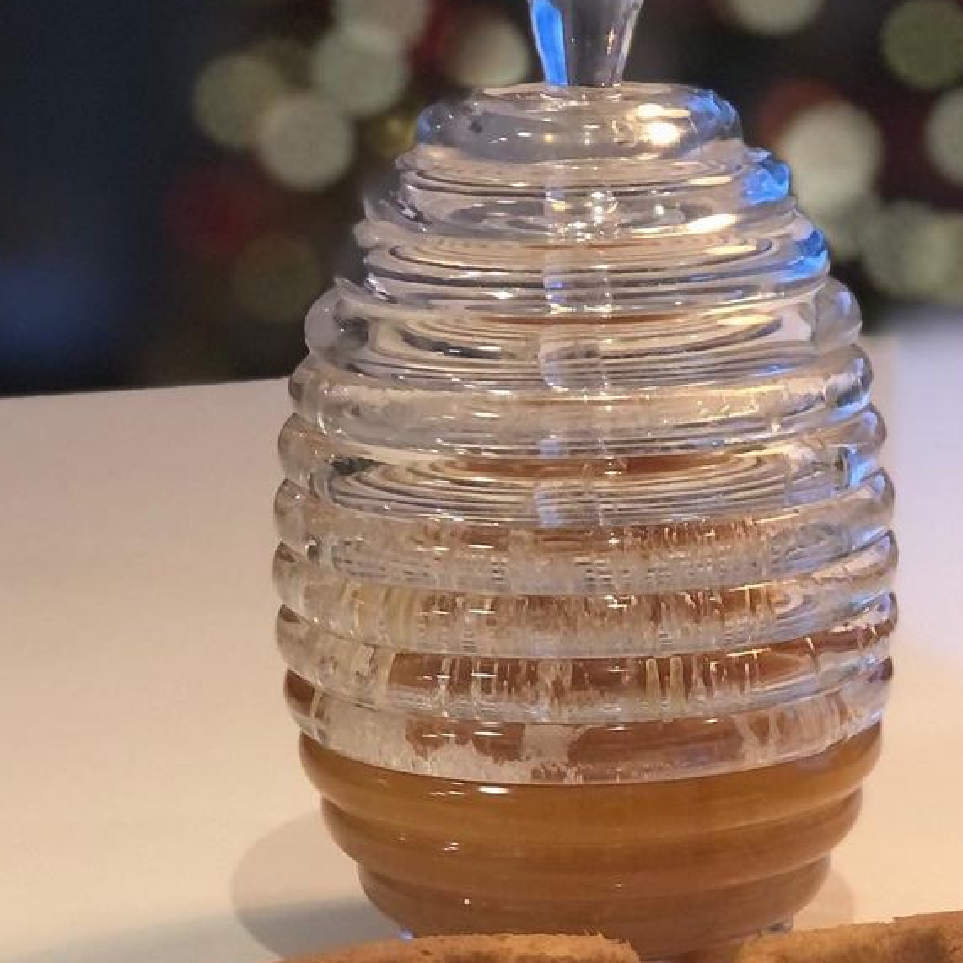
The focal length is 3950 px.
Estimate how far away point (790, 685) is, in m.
0.587
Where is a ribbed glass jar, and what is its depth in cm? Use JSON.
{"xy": [591, 533], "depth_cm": 57.3}
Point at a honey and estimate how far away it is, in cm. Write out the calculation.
Position in the image: (597, 855)
Edges: (338, 844), (823, 855)
Size in the image = √((823 - 338)² + (855 - 844)²) = 485 px
Actual size ≈ 7.3 cm
Distance from the camera = focal length · actual size / size in the image = 3950 · 7.3 / 485 = 59.5 cm
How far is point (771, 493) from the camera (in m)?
0.583
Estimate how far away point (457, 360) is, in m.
0.579
